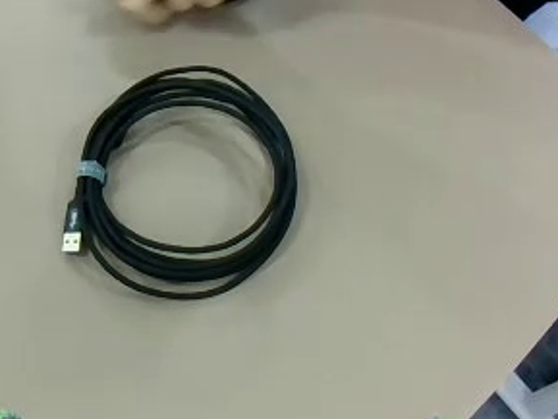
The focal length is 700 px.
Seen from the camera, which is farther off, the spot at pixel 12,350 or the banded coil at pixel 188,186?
The banded coil at pixel 188,186
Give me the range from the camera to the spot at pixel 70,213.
42.8 centimeters
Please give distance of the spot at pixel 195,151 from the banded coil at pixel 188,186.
2.8 centimeters
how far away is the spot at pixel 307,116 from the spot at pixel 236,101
5.8 centimeters
